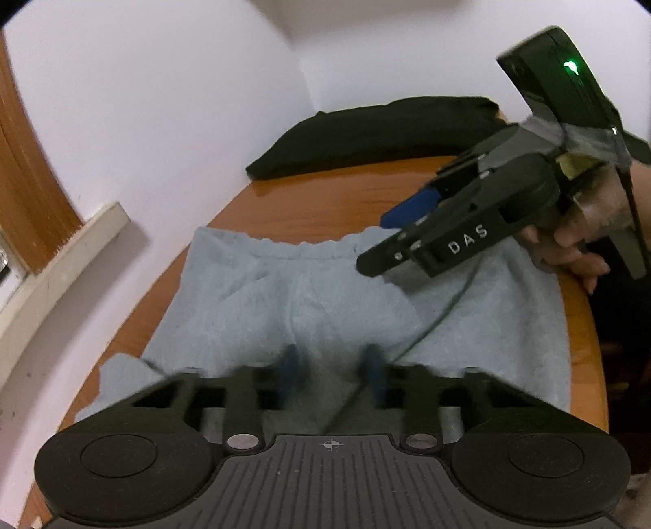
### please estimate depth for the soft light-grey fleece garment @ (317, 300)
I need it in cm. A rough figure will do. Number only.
20

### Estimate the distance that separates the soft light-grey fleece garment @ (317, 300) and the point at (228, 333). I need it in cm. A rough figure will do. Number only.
6

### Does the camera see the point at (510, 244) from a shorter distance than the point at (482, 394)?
no

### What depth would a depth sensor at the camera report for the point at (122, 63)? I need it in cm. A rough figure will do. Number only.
24

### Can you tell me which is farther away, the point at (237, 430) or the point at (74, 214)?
point at (74, 214)

